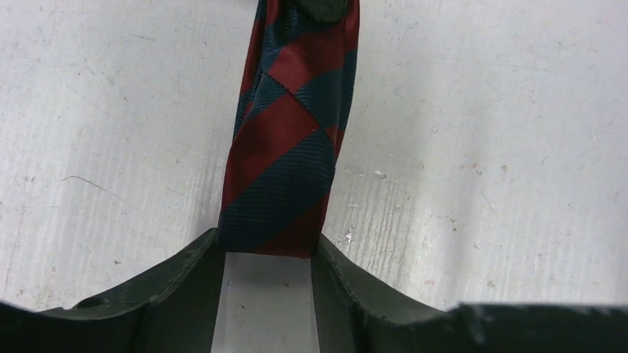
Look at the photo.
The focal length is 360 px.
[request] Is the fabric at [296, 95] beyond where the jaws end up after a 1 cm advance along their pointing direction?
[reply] Yes.
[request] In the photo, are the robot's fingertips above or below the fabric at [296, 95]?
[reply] Below.
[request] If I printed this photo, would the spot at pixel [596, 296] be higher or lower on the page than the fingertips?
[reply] Lower.
